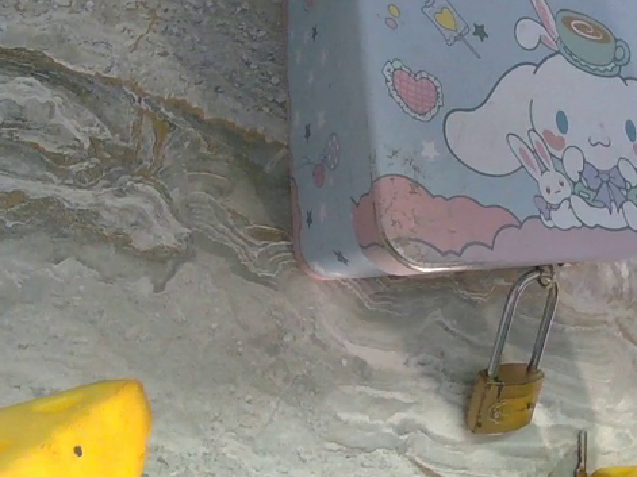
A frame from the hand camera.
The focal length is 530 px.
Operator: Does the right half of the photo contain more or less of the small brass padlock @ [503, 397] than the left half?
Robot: more
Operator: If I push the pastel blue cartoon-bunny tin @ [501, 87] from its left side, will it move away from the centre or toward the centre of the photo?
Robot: away from the centre
